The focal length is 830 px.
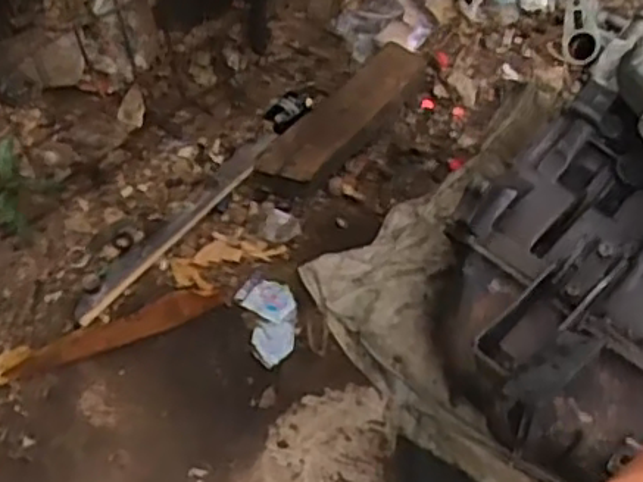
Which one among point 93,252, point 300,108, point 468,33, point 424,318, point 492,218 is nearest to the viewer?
point 492,218

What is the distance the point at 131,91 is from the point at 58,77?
15.1cm

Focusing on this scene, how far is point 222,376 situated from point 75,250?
380 mm

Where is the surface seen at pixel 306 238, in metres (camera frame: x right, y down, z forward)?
(-0.030, -0.004, 1.671)

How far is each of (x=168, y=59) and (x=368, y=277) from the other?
85.3cm

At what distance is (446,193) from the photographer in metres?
1.087

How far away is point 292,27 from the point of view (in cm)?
181.5

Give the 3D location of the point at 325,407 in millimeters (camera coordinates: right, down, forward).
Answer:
(8, 300, 1483)

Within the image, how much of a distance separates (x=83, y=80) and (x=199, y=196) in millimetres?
313

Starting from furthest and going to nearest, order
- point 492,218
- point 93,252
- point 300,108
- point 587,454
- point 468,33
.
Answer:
point 468,33 > point 300,108 > point 93,252 > point 492,218 > point 587,454

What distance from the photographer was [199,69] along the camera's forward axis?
5.608 ft

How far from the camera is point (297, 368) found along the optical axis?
1519mm

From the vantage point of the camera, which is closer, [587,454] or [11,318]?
[587,454]

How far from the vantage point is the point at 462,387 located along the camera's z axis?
0.876 m

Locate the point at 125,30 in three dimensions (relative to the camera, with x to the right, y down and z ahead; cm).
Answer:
(-36.7, -39.6, 154.7)

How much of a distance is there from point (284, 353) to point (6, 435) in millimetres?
510

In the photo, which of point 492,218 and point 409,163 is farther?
point 409,163

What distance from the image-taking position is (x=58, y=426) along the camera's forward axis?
1.445 m

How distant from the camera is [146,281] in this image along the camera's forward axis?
5.133ft

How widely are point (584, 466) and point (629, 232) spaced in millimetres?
239

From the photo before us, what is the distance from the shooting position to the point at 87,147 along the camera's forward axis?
5.435 ft

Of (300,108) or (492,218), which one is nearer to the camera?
(492,218)

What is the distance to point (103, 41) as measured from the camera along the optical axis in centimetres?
153.6
